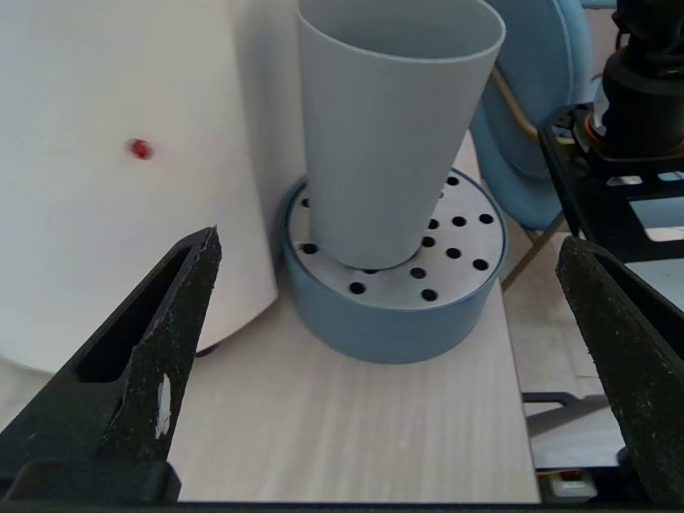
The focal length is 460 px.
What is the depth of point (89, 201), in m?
0.17
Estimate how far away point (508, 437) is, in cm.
23.0
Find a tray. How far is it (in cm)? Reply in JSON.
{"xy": [390, 313], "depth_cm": 22.4}
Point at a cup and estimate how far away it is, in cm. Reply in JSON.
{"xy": [390, 128], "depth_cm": 17.2}
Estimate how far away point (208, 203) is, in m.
0.19
